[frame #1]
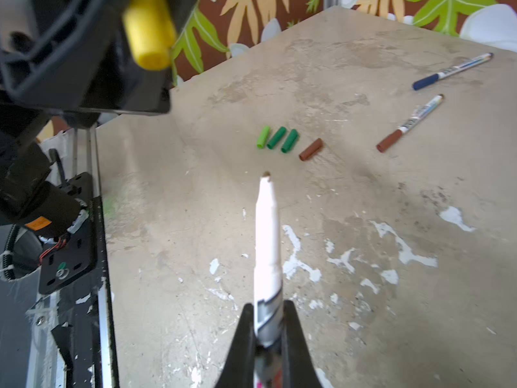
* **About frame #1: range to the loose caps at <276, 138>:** 13.9 in
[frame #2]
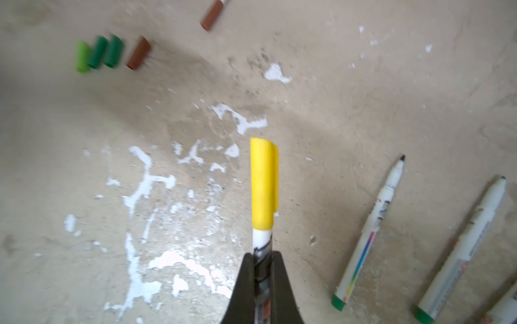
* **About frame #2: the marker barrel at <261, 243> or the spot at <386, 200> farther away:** the spot at <386, 200>
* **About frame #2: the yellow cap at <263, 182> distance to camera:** 3.4 in
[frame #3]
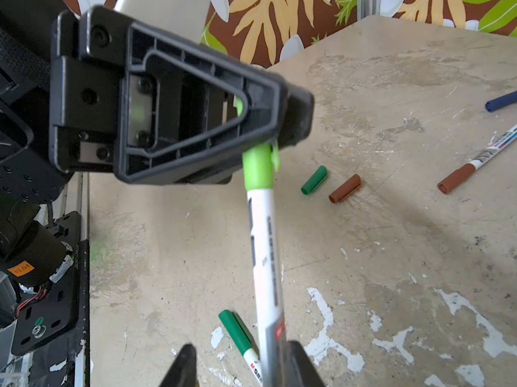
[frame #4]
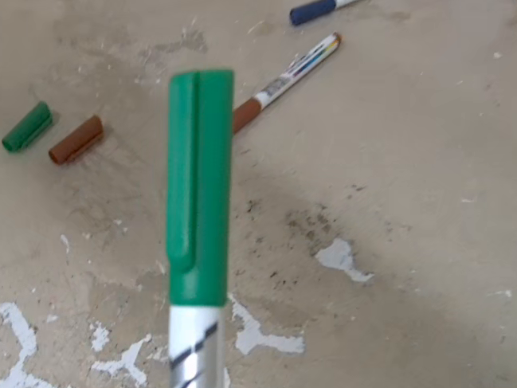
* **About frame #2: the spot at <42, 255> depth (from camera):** 7.5 in
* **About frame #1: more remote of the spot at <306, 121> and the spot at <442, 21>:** the spot at <442, 21>
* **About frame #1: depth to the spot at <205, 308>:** 9.4 in
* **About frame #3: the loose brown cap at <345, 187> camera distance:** 12.9 in
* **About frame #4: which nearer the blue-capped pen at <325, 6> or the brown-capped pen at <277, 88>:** the brown-capped pen
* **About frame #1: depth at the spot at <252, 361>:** 2.6 in
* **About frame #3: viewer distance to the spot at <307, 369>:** 2.8 in
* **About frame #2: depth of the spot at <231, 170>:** 7.4 in
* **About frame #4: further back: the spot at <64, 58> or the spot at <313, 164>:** the spot at <64, 58>
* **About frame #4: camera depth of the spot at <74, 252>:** 11.6 in
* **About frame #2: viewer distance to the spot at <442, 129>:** 6.8 in
